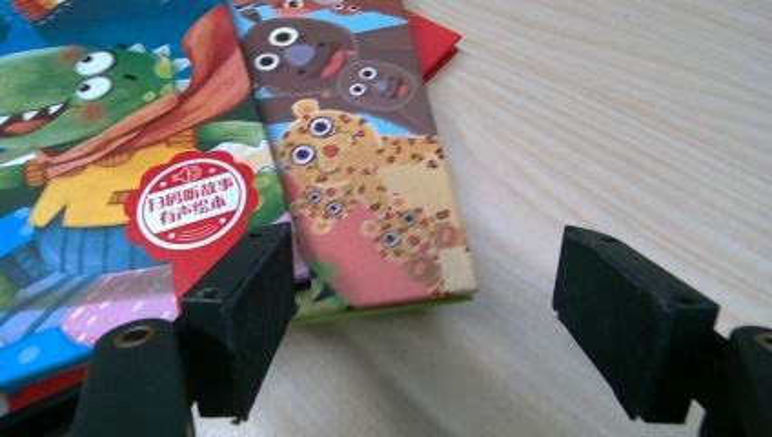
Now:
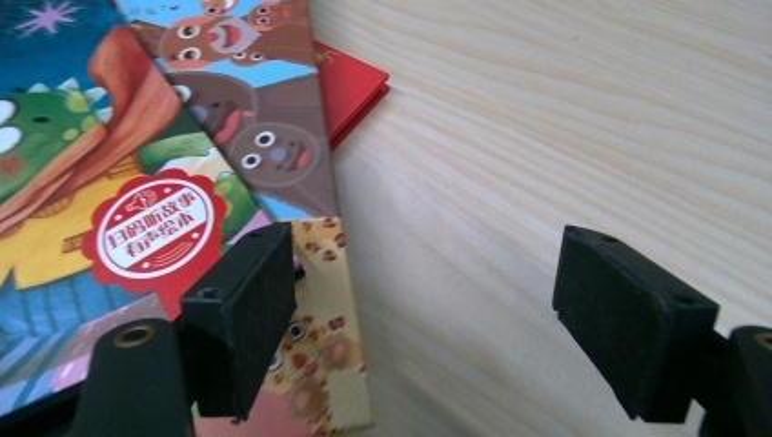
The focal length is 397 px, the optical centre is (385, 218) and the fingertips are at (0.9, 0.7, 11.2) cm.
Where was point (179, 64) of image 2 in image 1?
[284, 11]
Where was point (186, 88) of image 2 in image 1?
[292, 29]
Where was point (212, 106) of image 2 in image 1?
[318, 45]
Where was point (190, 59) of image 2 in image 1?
[294, 7]
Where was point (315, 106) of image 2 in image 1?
[409, 50]
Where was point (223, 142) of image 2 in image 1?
[328, 76]
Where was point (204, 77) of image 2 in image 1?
[308, 22]
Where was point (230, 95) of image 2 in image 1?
[333, 37]
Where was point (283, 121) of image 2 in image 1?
[382, 60]
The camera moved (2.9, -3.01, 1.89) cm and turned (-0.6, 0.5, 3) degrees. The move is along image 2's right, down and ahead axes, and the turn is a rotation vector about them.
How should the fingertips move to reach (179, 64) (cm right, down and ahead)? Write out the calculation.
In image 1: (284, 11)
Lens distortion: small
Corrected for the turn = (284, 11) rotated by (0.6, -0.5, -3) degrees = (269, 11)
Parallax in x = 269 − 179 = 90 px
Pixels from centre = 269 − 385 = -116 px
Depth = (focal length × move right − pixels from centre × move ahead) / parallax = (397 × 2.9 − (-116) × 1.89) / 90 = (1151.3 − (-219.24)) / 90 = 1370.54 / 90 = 15.2 cm
Right of the camera = (x − centre x) × depth / focal length = (179 − 385) × 15.2 / 397 = -7.9 cm
Down from the camera = (y − centre y) × depth / focal length = (64 − 218) × 15.2 / 397 = -5.9 cm
Offset = (right, down, depth) − fingertips = (-7.9, -5.9, 15.2) − (0.9, 0.7, 11.2) = (-8.8, -6.6, 4.0) cm
Would closing now pinch that exact spot? no
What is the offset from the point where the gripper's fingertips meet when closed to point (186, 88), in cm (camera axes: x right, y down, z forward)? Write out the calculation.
In image 1: (292, 29)
Lens distortion: small
Corrected for the turn = (292, 29) rotated by (0.6, -0.5, -3) degrees = (278, 29)
Parallax in x = 278 − 186 = 92 px
Pixels from centre = 278 − 385 = -107 px
Depth = (focal length × move right − pixels from centre × move ahead) / parallax = (397 × 2.9 − (-107) × 1.89) / 92 = (1151.3 − (-202.23)) / 92 = 1353.53 / 92 = 14.7 cm
Right of the camera = (x − centre x) × depth / focal length = (186 − 385) × 14.7 / 397 = -7.4 cm
Down from the camera = (y − centre y) × depth / focal length = (88 − 218) × 14.7 / 397 = -4.8 cm
Offset = (right, down, depth) − fingertips = (-7.4, -4.8, 14.7) − (0.9, 0.7, 11.2) = (-8.3, -5.5, 3.5) cm
Would closing now pinch that exact spot? no
